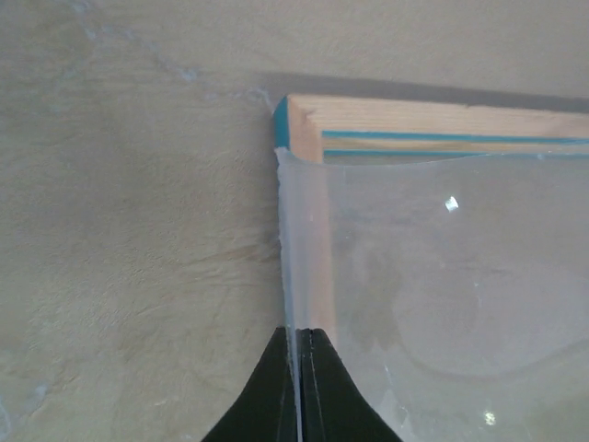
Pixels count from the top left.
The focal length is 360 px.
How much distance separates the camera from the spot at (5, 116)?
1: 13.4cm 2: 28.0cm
1: 13.4cm
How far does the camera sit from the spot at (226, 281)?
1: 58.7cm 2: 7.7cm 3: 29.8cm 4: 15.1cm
4: 15.1cm
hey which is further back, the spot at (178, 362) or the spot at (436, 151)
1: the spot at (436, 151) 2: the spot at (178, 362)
1: the spot at (436, 151)
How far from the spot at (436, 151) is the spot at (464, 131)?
1.6cm.
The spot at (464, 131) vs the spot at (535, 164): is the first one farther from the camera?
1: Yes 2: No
2: No
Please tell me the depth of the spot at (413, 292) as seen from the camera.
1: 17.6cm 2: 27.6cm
1: 17.6cm
